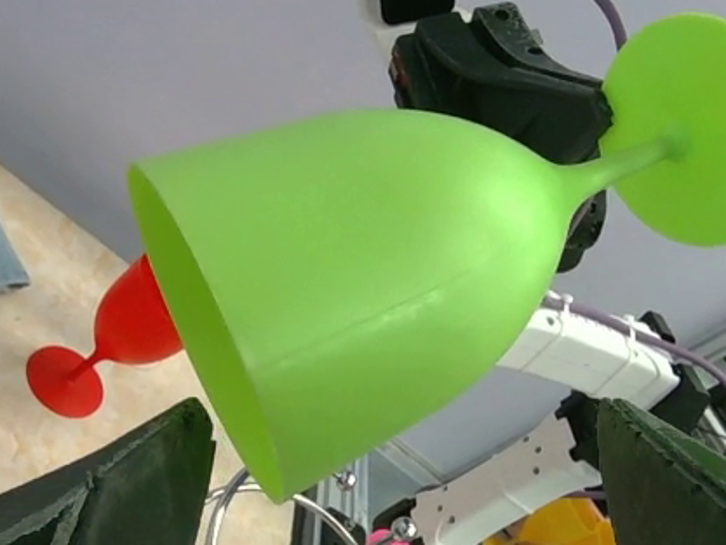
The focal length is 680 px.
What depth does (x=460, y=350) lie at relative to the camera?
147 mm

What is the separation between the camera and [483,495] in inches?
24.45

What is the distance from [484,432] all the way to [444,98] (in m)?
0.814

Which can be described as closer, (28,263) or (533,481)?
(533,481)

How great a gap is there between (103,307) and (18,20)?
0.333m

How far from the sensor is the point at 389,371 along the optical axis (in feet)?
0.447

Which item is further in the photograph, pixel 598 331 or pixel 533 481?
pixel 533 481

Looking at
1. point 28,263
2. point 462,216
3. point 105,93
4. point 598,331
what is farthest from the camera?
point 105,93

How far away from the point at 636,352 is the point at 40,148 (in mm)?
653

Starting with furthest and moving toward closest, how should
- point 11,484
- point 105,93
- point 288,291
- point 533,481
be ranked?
point 105,93 > point 533,481 > point 11,484 > point 288,291

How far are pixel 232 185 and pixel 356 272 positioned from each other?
0.030 meters

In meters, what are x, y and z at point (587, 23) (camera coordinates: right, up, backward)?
(0.231, 0.255, -0.705)

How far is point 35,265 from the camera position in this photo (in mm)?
693

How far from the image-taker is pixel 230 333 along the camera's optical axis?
119 millimetres

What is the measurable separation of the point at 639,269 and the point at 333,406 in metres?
0.838

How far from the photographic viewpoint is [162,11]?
69.9cm

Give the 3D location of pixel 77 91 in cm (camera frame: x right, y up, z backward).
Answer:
(-29.7, 18.8, -74.0)

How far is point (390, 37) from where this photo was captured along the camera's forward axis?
35.4 centimetres

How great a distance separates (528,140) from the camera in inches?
11.02

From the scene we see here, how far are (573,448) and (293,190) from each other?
51.0cm

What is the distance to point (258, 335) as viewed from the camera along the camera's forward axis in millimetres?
121

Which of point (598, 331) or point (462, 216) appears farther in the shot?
point (598, 331)

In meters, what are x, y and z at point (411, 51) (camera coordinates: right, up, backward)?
(0.023, 0.103, -0.327)
